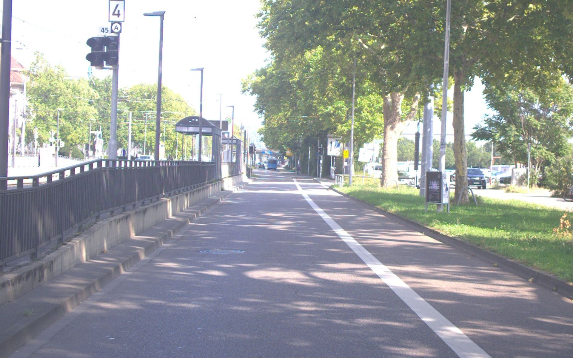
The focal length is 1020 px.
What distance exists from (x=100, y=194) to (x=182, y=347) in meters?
7.20

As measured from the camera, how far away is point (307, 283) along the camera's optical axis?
12.9 meters

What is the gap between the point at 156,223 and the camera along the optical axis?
21202 mm

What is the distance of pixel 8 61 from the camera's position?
34.8 ft

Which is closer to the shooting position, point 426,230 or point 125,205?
point 125,205

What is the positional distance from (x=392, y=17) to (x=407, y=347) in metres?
29.1

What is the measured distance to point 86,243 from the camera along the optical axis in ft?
43.7

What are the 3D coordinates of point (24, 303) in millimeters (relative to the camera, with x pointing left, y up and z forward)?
(2516, -1231, 9887)

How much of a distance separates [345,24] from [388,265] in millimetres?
23499

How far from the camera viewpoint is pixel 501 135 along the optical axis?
78.5 meters

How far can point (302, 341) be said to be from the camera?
863 centimetres

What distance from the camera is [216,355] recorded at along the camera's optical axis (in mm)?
8101

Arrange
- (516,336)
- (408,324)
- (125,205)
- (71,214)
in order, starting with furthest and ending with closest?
(125,205)
(71,214)
(408,324)
(516,336)

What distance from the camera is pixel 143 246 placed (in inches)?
661

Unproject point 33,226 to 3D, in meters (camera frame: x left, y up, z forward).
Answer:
(2.72, -0.55, 11.10)

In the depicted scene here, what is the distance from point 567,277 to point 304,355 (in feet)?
18.7

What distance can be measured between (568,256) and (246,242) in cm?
659

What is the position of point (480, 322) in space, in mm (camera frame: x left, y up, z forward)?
(-1879, -1407, 9805)

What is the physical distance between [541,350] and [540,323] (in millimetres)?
1445

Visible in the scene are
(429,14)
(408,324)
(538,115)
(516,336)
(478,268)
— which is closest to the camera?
(516,336)

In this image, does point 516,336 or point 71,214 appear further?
point 71,214

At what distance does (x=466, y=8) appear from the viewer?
3282cm

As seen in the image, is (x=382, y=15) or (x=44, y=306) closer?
(x=44, y=306)
